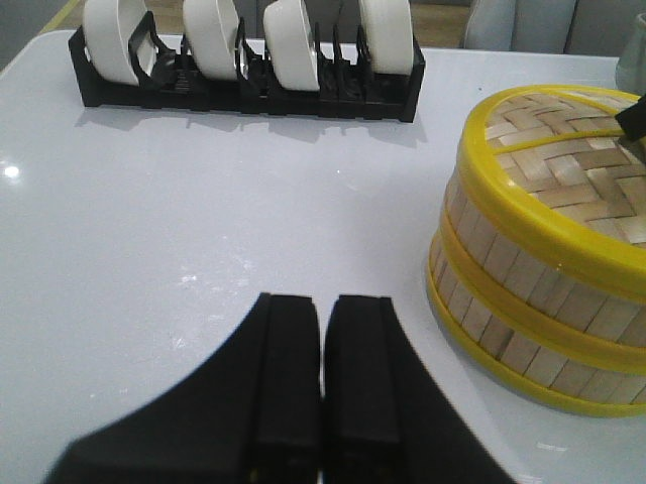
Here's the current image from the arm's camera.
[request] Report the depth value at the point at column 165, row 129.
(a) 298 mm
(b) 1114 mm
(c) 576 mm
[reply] (c) 576 mm
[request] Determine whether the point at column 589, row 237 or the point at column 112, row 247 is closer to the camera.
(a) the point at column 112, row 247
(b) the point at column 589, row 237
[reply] (b) the point at column 589, row 237
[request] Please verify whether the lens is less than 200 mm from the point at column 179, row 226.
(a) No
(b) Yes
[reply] (a) No
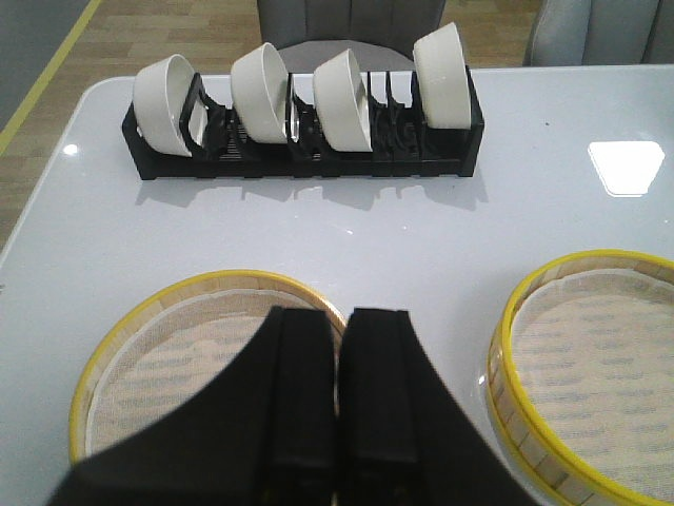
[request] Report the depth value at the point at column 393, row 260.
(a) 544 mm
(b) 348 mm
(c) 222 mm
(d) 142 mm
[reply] (a) 544 mm
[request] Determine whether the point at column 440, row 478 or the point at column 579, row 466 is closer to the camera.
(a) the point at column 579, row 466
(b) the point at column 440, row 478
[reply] (b) the point at column 440, row 478
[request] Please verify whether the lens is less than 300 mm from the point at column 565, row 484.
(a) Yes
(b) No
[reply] (b) No
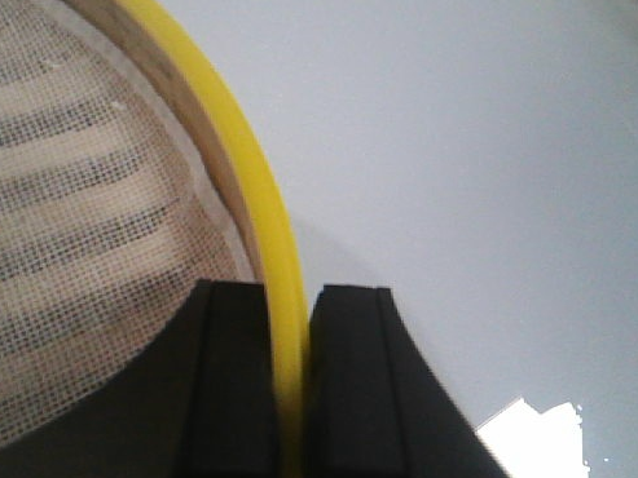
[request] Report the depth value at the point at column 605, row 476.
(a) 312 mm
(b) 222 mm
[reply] (b) 222 mm
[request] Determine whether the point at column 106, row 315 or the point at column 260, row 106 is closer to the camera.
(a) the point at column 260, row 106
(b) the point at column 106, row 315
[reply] (b) the point at column 106, row 315
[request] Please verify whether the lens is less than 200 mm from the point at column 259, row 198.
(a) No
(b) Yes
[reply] (b) Yes
